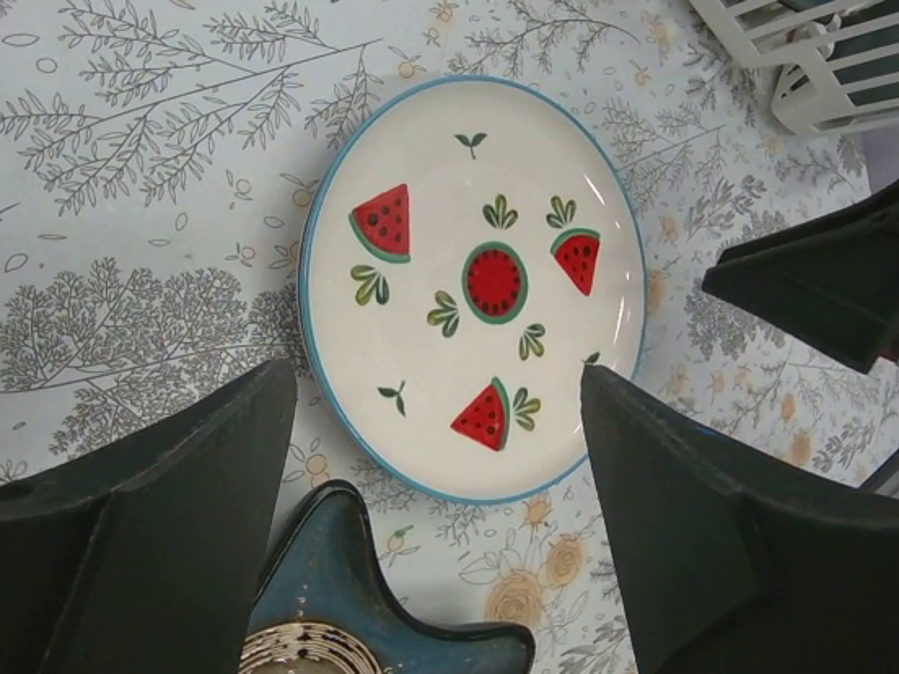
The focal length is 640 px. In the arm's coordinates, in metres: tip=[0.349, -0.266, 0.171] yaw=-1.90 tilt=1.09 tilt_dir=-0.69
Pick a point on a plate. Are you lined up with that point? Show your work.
Plate: pixel (471, 267)
Going straight down, the gripper lands at: (242, 372)
Offset right in the image ≈ 0.104 m
Offset up in the image ≈ 0.051 m
Image right, in the arm's axes = (cos(yaw), sin(yaw)) = (cos(-1.90), sin(-1.90)) = (-0.323, -0.946)
Image up, in the arm's axes = (-sin(yaw), cos(yaw)) = (0.946, -0.323)
Move = offset right × image right + offset up × image up = 0.104 × (-0.323, -0.946) + 0.051 × (0.946, -0.323) = (0.015, -0.115) m
New position = tip + move = (0.349, -0.266) + (0.015, -0.115) = (0.364, -0.381) m
Distance to move = √(0.015² + (-0.115)²) = 0.116 m
Lined up (within 0.02 m)? 0.116 ≥ 0.02, so no
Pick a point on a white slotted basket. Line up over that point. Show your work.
White slotted basket: pixel (875, 56)
Going straight down, the gripper lands at: (242, 372)
Offset right in the image ≈ 0.346 m
Offset up in the image ≈ 0.195 m
Image right, in the arm's axes = (cos(yaw), sin(yaw)) = (cos(-1.90), sin(-1.90)) = (-0.323, -0.946)
Image up, in the arm's axes = (-sin(yaw), cos(yaw)) = (0.946, -0.323)
Move = offset right × image right + offset up × image up = 0.346 × (-0.323, -0.946) + 0.195 × (0.946, -0.323) = (0.073, -0.390) m
New position = tip + move = (0.349, -0.266) + (0.073, -0.390) = (0.422, -0.656) m
Distance to move = √(0.073² + (-0.390)²) = 0.397 m
Lined up to begin with (within 0.02 m)? 0.397 ≥ 0.02, so no
